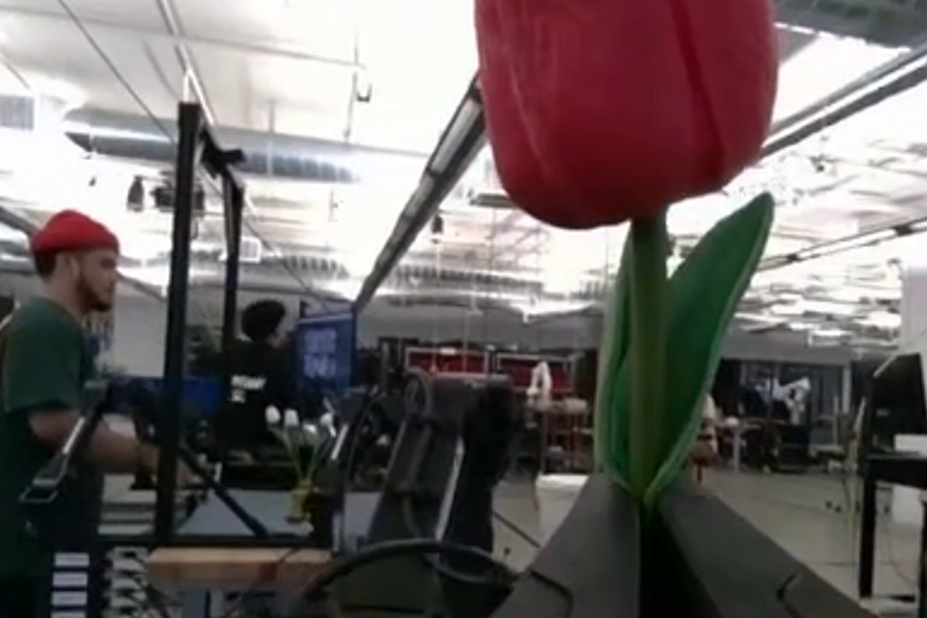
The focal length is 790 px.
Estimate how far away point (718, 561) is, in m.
0.076
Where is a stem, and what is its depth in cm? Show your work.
Location: (650, 228)
Edges: (646, 491), (649, 218)
Span in the image = √((649 − 646)² + (491 − 218)²) = 273 px
Physical span ≈ 3.4 cm
Distance from the camera = focal length × physical span ÷ span in the image = 790 × 3.4 ÷ 273 = 9.8 cm
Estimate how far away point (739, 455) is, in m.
5.684
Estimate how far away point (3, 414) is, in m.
1.796
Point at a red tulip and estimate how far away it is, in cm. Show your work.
Location: (624, 35)
Edges: (484, 90), (773, 90)
Span in the image = 773 − 484 = 289 px
Physical span ≈ 3.5 cm
Distance from the camera = focal length × physical span ÷ span in the image = 790 × 3.5 ÷ 289 = 9.6 cm
